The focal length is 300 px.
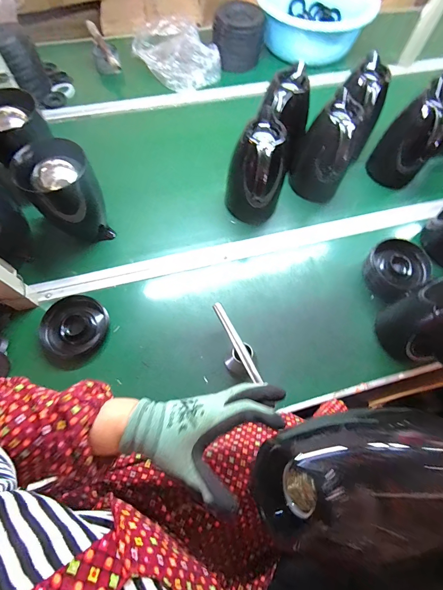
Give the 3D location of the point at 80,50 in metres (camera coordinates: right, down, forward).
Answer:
(-0.443, -0.770, 0.930)

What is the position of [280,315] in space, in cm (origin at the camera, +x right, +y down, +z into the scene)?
(12.6, 4.5, 63.0)

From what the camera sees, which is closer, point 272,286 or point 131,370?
point 131,370

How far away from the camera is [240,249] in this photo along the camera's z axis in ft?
2.212

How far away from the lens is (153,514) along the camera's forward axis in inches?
14.30

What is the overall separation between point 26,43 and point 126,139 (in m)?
0.313

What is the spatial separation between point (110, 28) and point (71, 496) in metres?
1.643

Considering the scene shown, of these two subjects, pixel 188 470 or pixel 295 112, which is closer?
pixel 188 470

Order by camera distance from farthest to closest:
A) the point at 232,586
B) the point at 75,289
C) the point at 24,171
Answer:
the point at 75,289 > the point at 24,171 > the point at 232,586

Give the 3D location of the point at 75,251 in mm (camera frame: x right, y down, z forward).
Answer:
(-346, -102, 702)

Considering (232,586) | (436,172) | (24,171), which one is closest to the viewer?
(232,586)

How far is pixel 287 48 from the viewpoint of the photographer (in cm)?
93.5

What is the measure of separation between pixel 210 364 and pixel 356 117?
23.01 inches

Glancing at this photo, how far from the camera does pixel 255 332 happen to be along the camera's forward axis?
60.9 cm

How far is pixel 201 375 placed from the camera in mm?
563

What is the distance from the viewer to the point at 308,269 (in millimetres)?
670

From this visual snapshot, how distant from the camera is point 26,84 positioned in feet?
2.572

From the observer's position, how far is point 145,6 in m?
1.327

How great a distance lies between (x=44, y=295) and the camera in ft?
2.015

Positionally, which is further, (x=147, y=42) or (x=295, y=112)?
(x=147, y=42)

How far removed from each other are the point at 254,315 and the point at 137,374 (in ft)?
0.853

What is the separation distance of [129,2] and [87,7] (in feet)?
0.600

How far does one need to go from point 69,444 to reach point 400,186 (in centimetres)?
90.1
